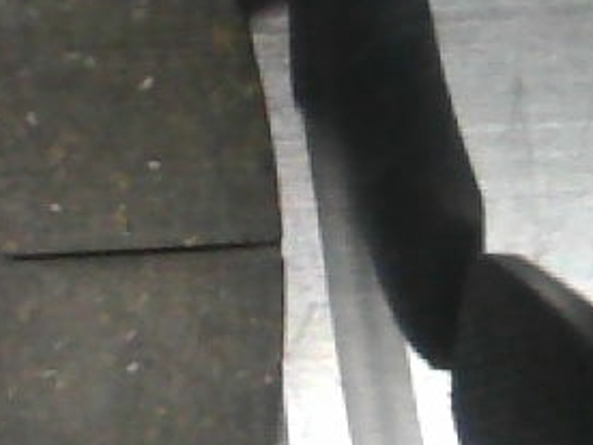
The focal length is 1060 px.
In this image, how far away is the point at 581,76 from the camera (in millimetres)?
130

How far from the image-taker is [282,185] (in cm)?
12.6

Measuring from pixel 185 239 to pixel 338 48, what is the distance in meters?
0.03

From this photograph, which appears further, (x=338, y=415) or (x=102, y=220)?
(x=338, y=415)

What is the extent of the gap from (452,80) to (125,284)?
44 mm

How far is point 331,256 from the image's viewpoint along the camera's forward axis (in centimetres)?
13.0

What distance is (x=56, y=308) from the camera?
0.389ft

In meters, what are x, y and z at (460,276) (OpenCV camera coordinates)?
(0.019, 0.006, 0.132)

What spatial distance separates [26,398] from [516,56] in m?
0.07

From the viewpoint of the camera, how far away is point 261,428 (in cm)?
12.3

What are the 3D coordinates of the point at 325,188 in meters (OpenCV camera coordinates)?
(0.003, -0.004, 0.127)

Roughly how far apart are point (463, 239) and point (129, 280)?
1.61 inches

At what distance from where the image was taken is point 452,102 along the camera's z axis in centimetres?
12.6

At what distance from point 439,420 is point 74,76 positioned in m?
0.06

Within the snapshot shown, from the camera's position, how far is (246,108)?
0.359ft

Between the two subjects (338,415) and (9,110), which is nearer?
(9,110)

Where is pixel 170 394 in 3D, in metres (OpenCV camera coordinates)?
(-0.014, 0.018, 0.117)

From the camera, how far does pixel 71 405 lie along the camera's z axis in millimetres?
121

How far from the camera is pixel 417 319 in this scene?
0.13 m
